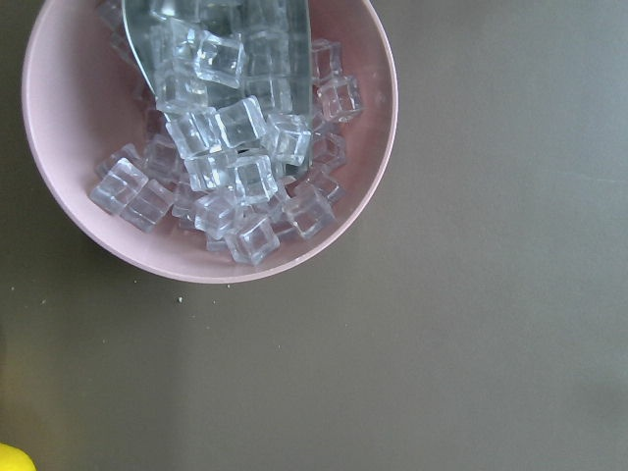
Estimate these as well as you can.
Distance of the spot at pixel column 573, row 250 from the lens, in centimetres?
36.9 centimetres

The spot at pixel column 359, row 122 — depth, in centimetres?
29.6 centimetres

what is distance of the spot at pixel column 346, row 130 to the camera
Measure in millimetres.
305 millimetres

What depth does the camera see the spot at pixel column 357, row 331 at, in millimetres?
357 millimetres

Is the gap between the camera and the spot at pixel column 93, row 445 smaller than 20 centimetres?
No

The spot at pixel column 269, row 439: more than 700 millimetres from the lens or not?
No

